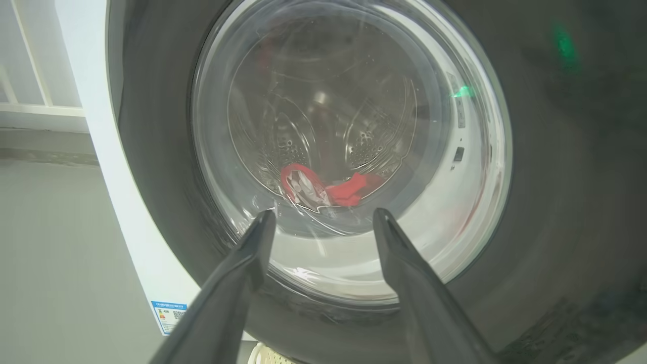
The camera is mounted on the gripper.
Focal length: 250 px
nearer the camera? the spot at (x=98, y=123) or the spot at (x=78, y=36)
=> the spot at (x=78, y=36)
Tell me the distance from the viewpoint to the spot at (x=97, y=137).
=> 30.6 centimeters
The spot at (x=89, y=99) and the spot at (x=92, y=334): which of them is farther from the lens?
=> the spot at (x=92, y=334)
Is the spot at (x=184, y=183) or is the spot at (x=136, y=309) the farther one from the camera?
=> the spot at (x=136, y=309)
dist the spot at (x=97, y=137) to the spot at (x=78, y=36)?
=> 11.7 centimeters
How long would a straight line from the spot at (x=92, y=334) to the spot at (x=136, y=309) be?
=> 9.2 centimeters
